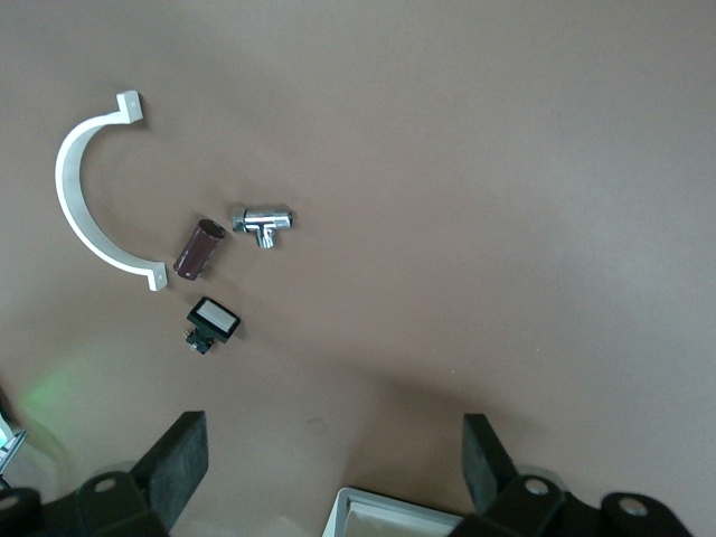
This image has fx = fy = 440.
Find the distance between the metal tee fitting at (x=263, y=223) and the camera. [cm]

42.7 cm

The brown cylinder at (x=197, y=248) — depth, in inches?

17.3 in

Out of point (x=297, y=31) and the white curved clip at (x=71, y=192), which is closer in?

Point (x=297, y=31)

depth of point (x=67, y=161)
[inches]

16.6 in

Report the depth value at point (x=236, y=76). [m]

0.393 m

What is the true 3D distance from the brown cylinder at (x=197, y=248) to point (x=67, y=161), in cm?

15.0 cm

